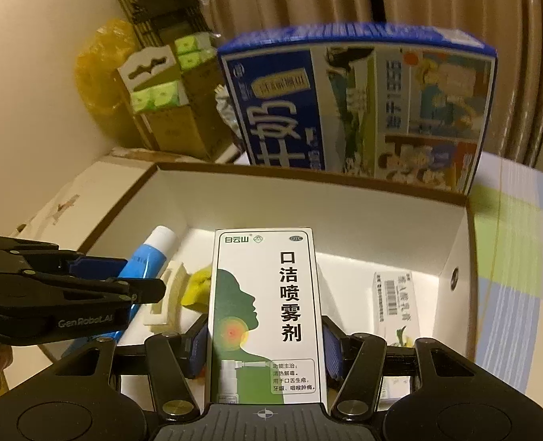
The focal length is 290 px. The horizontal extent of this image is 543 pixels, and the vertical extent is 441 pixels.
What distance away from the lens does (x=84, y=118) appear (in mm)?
1295

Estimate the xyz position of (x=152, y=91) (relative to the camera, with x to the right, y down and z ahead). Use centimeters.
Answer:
(-43.9, -49.4, 98.8)

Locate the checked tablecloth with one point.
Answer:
(525, 254)

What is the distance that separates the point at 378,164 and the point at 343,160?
4.2cm

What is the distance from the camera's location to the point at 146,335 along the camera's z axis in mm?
310

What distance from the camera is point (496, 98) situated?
37.63 inches

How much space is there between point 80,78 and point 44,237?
0.786 metres

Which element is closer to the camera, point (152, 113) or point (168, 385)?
point (168, 385)

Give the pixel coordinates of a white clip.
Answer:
(170, 293)

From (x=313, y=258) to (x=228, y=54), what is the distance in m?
0.234

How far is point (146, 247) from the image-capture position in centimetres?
22.8

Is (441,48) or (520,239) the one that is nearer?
(441,48)

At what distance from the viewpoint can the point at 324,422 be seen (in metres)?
0.050

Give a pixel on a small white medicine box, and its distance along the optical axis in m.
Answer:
(395, 305), 0.253 m

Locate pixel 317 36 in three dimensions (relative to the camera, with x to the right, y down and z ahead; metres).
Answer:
(0.043, -0.174, 0.240)

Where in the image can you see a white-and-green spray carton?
(266, 312)

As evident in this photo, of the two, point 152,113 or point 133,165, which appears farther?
point 133,165

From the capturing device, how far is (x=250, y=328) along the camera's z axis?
0.398 feet

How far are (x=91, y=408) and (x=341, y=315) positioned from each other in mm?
270

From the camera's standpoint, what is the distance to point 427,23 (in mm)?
960

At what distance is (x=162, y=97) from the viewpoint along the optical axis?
984 mm
